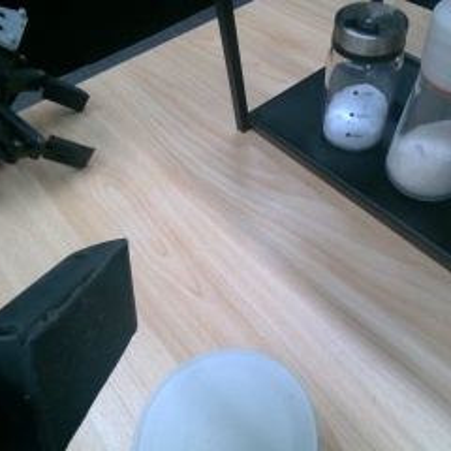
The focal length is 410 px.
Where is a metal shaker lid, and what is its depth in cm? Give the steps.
Location: (371, 23)
Opposite edges: (333, 30), (406, 30)
Span in pixels = 406 − 333 = 73 px
True span ≈ 5.1 cm
Depth = focal length × true span ÷ span in pixels = 410 × 5.1 ÷ 73 = 28.6 cm
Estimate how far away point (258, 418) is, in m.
0.123
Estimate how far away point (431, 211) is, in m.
0.318
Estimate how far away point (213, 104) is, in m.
0.431
